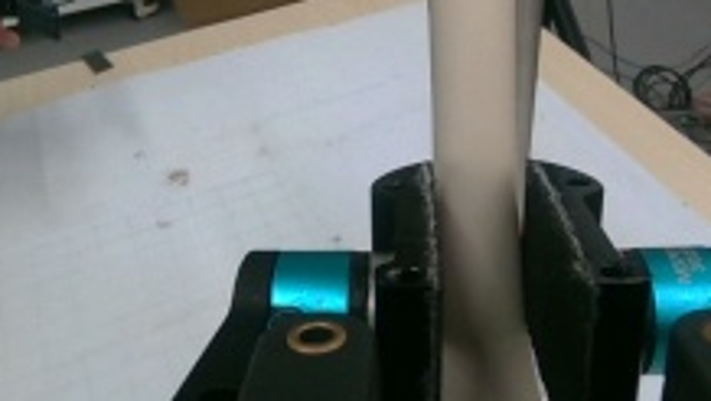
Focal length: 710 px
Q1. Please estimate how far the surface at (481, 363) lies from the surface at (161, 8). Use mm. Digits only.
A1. 2242

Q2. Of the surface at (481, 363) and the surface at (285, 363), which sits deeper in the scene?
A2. surface at (481, 363)

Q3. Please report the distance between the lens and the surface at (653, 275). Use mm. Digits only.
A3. 77

